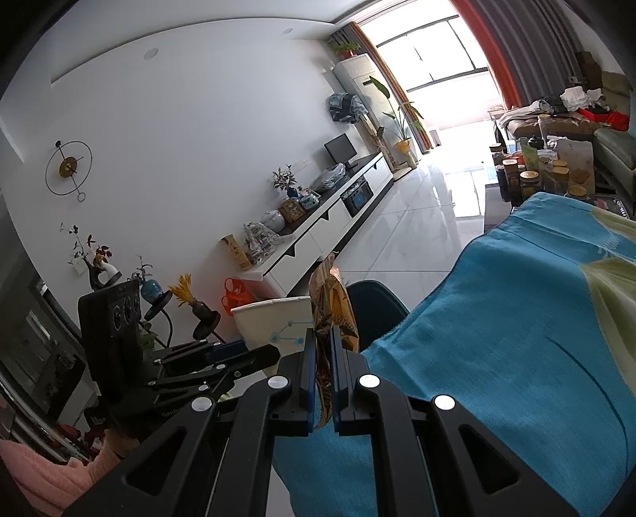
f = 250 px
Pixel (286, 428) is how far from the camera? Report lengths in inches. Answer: 2.7
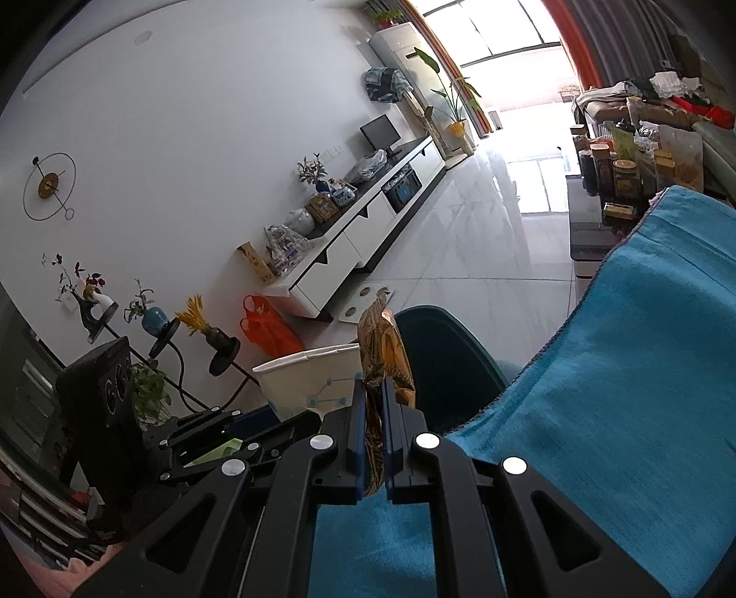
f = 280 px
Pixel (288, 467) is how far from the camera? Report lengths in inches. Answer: 2.6
